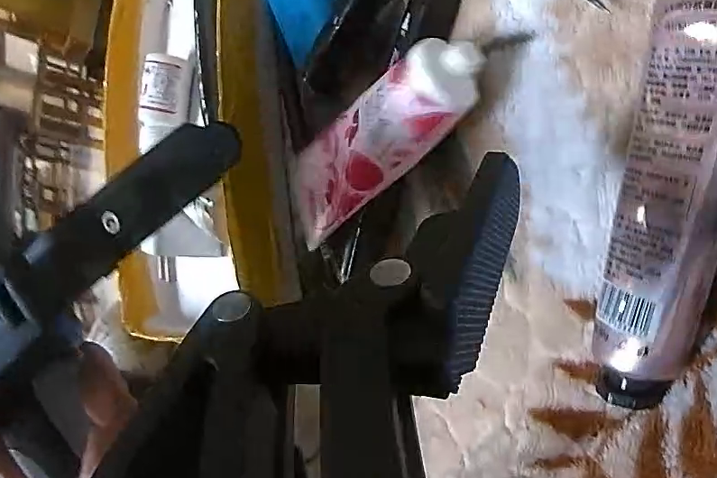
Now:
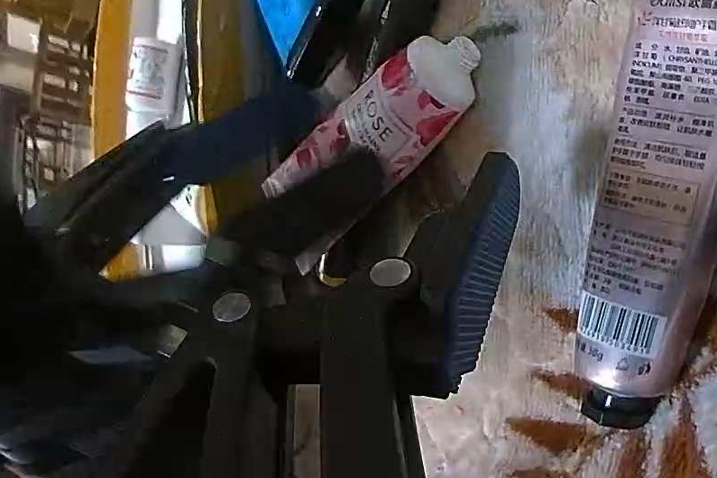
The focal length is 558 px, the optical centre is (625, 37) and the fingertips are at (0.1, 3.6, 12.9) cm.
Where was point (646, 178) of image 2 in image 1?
[653, 172]
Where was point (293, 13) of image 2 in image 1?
[310, 26]
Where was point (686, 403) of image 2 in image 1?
[700, 382]
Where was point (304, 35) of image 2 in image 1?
[320, 47]
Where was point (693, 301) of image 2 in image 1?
[698, 288]
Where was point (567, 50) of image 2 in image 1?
[583, 56]
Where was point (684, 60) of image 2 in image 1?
[690, 61]
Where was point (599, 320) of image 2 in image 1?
[617, 308]
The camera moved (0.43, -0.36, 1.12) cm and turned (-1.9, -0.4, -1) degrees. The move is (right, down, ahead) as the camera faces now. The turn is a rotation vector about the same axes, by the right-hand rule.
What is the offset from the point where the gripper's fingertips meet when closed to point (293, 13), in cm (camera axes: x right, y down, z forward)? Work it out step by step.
Same point in image 1: (310, 26)
Lens distortion: too large to triangulate
Estimated depth ≈ 19.3 cm
Right of the camera ≈ -13.2 cm
Down from the camera ≈ -1.0 cm
From the fingertips = (right, down, depth) − fingertips = (-13.2, -1.0, 19.3) − (0.1, 3.6, 12.9) = (-13.3, -4.6, 6.4) cm
Between the fingers? no
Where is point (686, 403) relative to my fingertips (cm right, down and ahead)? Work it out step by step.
Same point in image 1: (700, 382)
Lens distortion: too large to triangulate
Estimated depth ≈ 11.0 cm
Right of the camera ≈ 1.4 cm
Down from the camera ≈ 8.6 cm
From the fingertips = (right, down, depth) − fingertips = (1.4, 8.6, 11.0) − (0.1, 3.6, 12.9) = (1.3, 5.0, -1.9) cm
Between the fingers? no
